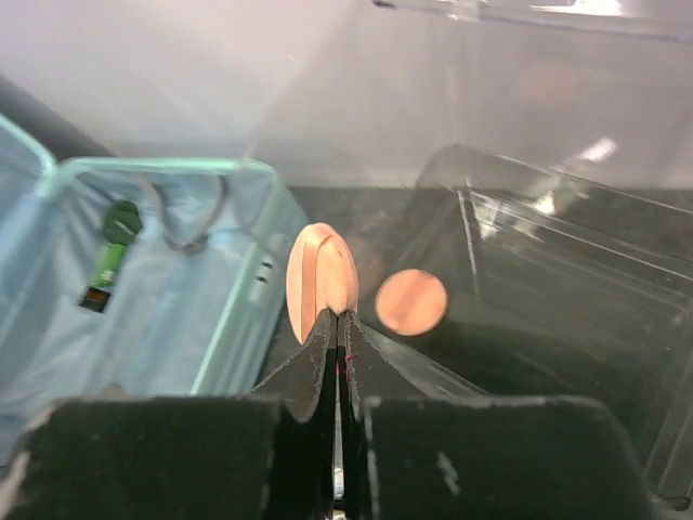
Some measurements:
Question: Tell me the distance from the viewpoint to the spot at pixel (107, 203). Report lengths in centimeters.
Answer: 69.6

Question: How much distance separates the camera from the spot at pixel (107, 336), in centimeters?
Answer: 59.1

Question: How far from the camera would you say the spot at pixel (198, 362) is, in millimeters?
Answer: 535

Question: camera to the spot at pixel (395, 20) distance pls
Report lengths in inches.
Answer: 14.7

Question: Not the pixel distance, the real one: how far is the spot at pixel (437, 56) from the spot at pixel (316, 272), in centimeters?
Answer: 33.0

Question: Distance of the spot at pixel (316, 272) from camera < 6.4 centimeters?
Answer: Nope.

